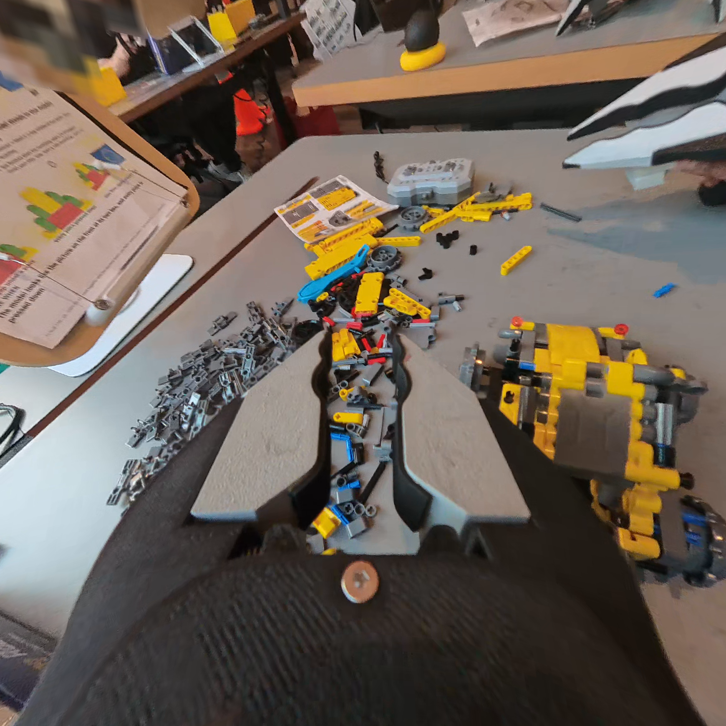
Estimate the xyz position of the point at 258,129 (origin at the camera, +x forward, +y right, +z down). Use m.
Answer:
(2.851, -0.958, -2.140)

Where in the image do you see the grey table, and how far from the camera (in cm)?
(574, 275), 28.4 cm

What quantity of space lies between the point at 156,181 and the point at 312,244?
0.756 ft

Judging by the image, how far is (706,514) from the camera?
13.9 centimetres

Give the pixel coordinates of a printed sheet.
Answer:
[75, 220]

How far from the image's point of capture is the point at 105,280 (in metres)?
0.325

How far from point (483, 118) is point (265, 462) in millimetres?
647

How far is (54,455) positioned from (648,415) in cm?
47.0

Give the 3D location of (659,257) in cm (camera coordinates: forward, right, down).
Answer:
(27.3, 26.1, -9.3)

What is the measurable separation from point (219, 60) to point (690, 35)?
1.734 meters

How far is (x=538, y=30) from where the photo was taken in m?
0.445

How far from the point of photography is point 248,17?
66.70 inches

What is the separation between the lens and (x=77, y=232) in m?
0.327

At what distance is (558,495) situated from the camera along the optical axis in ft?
0.219

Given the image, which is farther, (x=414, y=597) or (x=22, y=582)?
(x=22, y=582)

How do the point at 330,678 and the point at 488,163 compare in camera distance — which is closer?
the point at 330,678

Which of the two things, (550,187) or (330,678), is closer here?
(330,678)

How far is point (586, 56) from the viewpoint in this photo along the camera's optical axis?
373 millimetres

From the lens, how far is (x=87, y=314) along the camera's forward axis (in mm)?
305
